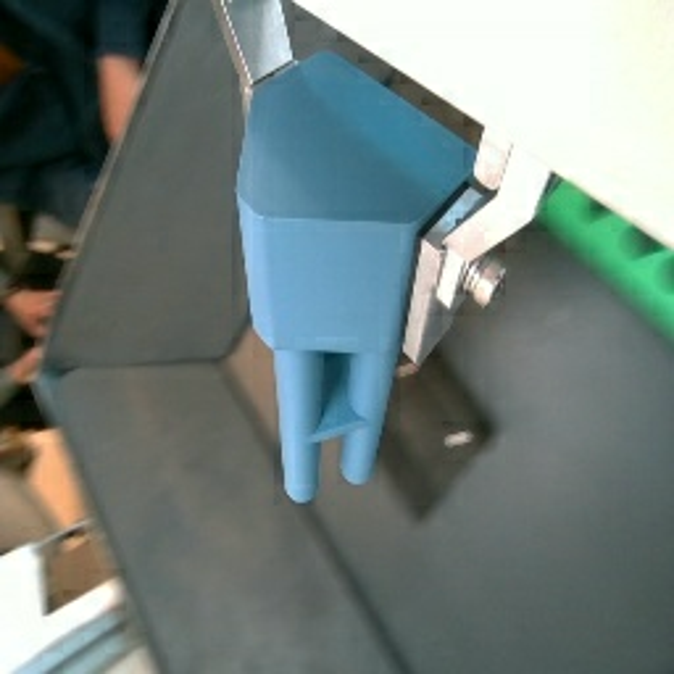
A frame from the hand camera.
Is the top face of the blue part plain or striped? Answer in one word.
Plain
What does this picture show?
A blue plastic part with two rounded prongs is held between metal gripper fingers above a dark grey surface, with a blurry background at the left.
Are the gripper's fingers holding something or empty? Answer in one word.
Holding
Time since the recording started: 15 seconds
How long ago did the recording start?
The recording started 15 seconds ago.
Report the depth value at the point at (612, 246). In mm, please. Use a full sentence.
From the viewpoint of this photo, the point at (612, 246) is 326 mm away.
